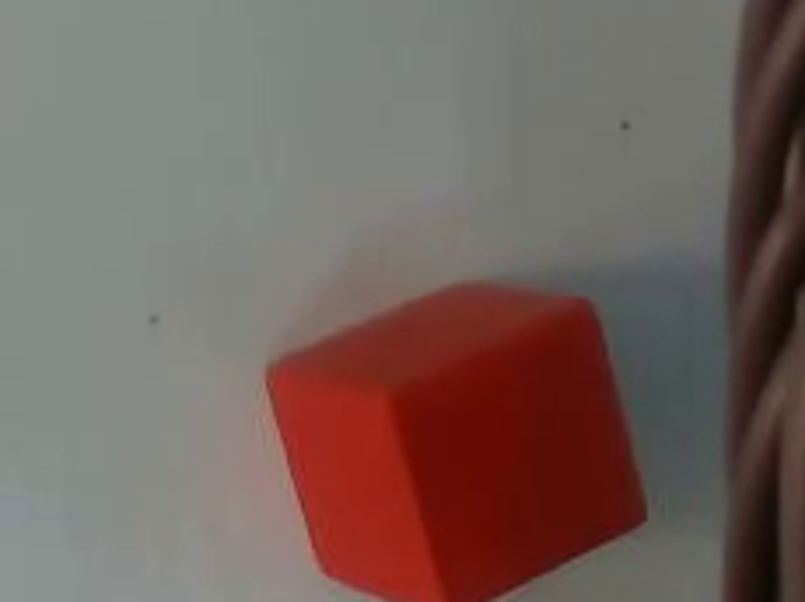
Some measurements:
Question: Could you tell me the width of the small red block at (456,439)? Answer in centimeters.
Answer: 3.9 cm

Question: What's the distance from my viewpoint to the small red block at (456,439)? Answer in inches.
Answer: 9.3 in

